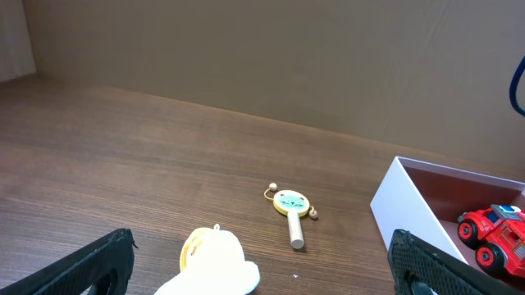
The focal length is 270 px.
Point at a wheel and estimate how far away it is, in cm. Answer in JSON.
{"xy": [467, 229], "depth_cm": 36.9}
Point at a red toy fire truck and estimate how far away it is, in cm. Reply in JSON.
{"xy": [490, 228], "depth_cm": 33.8}
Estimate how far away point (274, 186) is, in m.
0.393
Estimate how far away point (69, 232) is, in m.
0.271
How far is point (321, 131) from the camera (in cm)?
61.4
